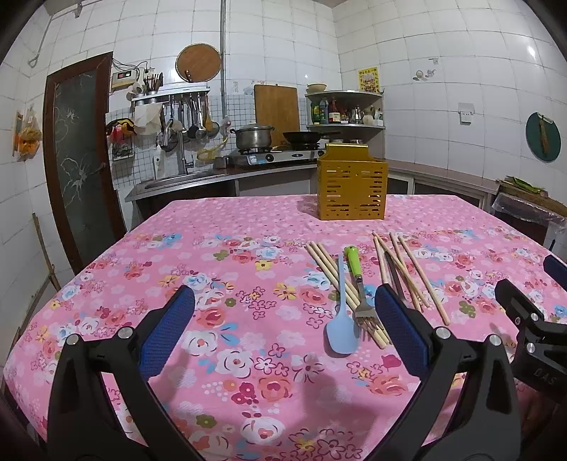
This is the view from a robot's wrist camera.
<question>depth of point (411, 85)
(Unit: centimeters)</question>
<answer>Maybe 136.2 cm.</answer>
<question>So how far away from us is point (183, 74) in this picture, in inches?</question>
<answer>It's 48.3 in away.</answer>
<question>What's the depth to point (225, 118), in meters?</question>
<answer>Maybe 1.492 m.</answer>
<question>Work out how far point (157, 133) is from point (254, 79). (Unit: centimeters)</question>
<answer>It's about 90.8 cm.</answer>
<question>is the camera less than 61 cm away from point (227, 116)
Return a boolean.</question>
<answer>False</answer>
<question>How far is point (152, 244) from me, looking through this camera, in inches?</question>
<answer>Around 14.7 in.</answer>
